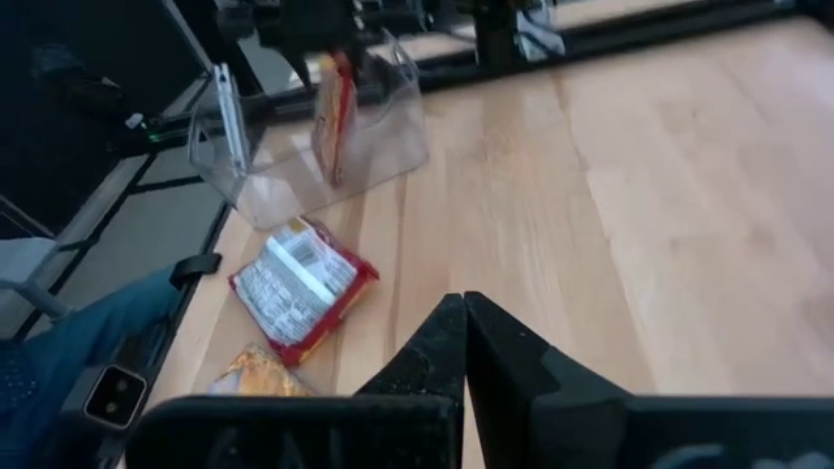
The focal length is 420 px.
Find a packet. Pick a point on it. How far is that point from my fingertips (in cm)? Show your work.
Where the fingertips would meet: at (460, 308), depth ≈ 10.9 cm
Packet: at (300, 287), depth ≈ 36.3 cm
Ahead = object depth - fingertip depth = 36.3 - 10.9 = 25.4 cm
Right of the fingertips ≈ -11.3 cm
Down from the fingertips ≈ 2.5 cm
Total distance = sqrt(ahead^2 + right^2 + down^2) = sqrt(25.4^2 + (-11.3)^2 + 2.5^2) = 27.9 cm
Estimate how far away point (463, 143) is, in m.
0.494
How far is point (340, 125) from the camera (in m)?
0.417
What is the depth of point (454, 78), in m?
0.570
